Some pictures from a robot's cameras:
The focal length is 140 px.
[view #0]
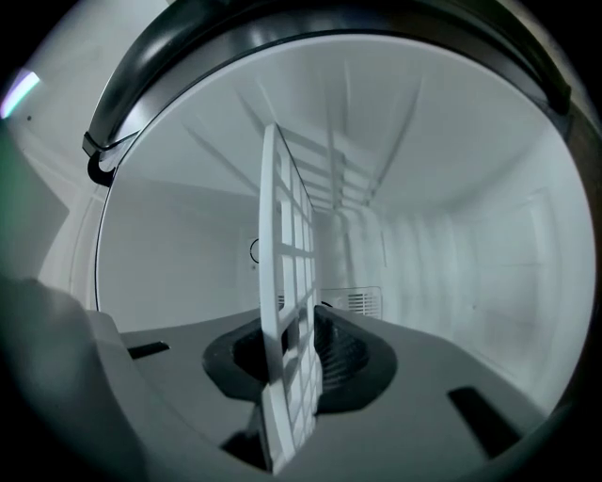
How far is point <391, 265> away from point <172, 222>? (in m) 0.30 m
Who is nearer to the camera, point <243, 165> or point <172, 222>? Point <243, 165>
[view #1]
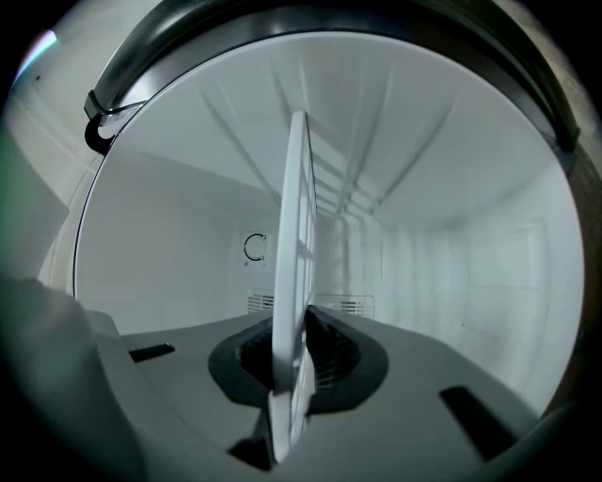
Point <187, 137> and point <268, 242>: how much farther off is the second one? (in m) 0.14 m
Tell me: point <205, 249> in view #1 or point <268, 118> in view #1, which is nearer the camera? Point <268, 118> in view #1
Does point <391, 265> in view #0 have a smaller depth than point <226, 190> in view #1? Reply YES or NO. NO
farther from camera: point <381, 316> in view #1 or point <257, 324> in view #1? Point <381, 316> in view #1
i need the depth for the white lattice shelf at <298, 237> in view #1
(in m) 0.07 m
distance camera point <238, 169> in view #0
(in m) 0.11 m
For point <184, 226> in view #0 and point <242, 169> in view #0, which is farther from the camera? Point <184, 226> in view #0
